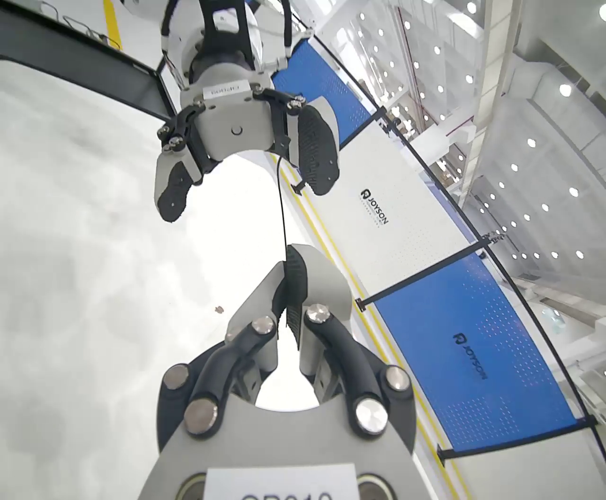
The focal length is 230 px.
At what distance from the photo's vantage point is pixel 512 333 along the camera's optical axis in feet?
4.902

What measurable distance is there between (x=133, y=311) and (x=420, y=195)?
1723 millimetres

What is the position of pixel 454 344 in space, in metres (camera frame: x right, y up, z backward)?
(1.206, -0.743, -1.661)

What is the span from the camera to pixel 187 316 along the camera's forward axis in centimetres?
28.3

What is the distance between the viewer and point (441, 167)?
17.701ft

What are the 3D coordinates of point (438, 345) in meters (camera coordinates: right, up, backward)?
(1.106, -0.762, -1.706)

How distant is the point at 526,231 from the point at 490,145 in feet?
7.242

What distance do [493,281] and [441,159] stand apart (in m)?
5.010

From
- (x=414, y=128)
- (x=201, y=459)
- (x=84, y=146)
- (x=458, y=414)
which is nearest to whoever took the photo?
(x=201, y=459)

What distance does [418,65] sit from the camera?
5029mm

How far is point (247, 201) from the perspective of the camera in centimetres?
51.3

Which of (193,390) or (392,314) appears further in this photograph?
(392,314)

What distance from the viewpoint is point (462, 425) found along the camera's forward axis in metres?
1.648

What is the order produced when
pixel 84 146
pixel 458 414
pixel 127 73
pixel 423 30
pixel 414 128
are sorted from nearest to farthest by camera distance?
pixel 84 146
pixel 127 73
pixel 458 414
pixel 423 30
pixel 414 128

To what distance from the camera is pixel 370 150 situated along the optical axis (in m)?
1.676

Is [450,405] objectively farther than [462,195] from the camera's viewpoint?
No

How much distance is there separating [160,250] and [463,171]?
6.689 metres

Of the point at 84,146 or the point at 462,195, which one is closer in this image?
the point at 84,146

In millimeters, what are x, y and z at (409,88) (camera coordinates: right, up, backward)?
(2826, 3830, -5334)

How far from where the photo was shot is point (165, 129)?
0.163 meters

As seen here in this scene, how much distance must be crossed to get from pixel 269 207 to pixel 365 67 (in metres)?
6.254

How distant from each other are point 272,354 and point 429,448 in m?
2.496

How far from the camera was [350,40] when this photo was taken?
457.5 centimetres
